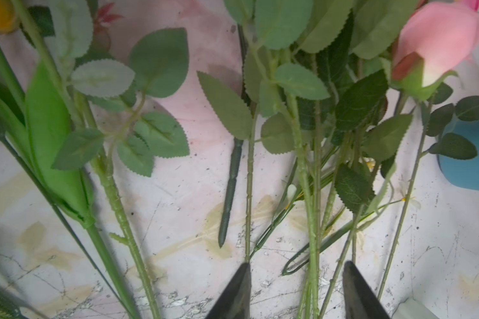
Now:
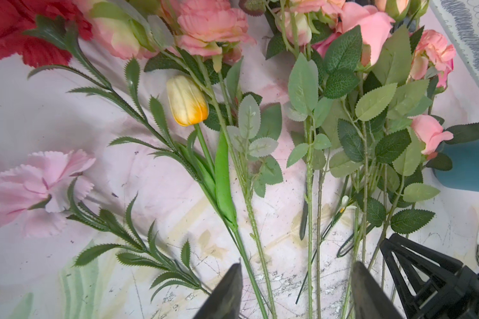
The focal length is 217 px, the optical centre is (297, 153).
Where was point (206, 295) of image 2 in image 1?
out of view
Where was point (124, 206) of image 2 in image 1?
out of view
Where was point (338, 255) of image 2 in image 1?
[285, 272]
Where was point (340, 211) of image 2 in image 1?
[284, 208]
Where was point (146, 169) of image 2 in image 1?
out of view
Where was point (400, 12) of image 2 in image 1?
out of view
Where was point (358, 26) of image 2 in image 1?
out of view
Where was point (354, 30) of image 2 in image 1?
out of view
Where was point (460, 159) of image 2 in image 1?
[477, 146]
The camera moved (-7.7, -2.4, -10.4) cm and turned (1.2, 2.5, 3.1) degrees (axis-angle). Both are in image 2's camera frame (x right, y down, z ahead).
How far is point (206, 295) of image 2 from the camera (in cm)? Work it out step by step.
Same point in image 1: out of view, so can't triangulate
Depth ≈ 24.4 cm
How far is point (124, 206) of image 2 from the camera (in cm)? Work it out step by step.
Same point in image 1: out of view, so can't triangulate
Depth ≈ 20.6 cm
